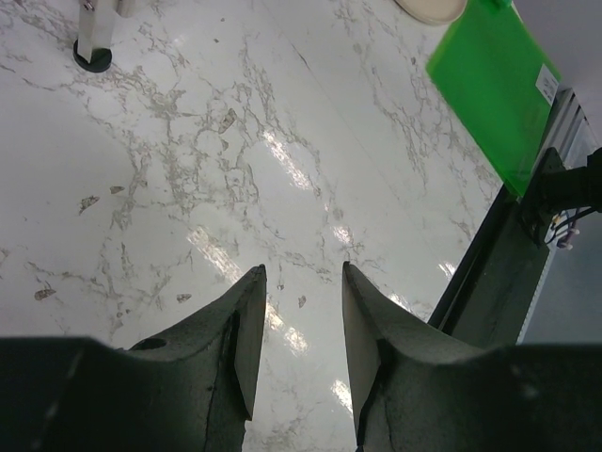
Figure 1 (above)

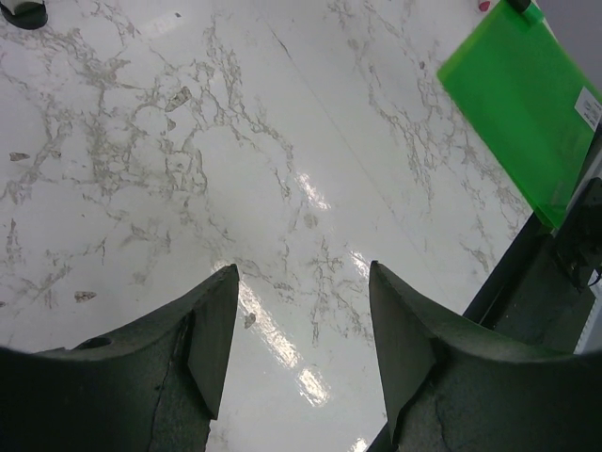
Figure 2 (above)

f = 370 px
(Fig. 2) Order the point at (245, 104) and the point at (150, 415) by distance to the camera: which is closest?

the point at (150, 415)

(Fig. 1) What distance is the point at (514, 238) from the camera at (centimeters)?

53.8cm

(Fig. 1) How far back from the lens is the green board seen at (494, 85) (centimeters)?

56.4cm

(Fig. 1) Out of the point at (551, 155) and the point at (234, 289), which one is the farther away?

the point at (551, 155)

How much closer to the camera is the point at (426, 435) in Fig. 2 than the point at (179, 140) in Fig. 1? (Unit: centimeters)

20.6cm

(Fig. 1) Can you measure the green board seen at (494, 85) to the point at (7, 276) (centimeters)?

63.4cm

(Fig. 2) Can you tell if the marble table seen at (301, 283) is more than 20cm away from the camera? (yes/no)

yes

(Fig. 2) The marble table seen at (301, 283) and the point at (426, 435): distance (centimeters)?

20.8cm

